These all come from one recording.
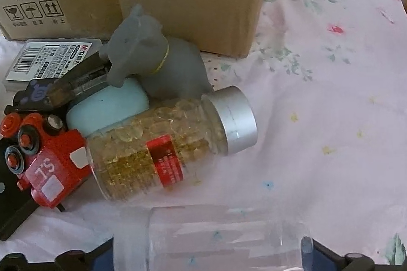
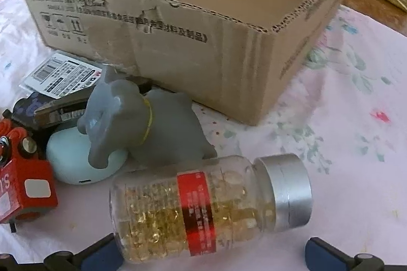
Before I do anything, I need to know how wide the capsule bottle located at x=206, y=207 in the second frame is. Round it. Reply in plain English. Just about 4 cm.
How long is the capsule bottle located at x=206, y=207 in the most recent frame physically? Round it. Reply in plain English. Probably 9 cm.
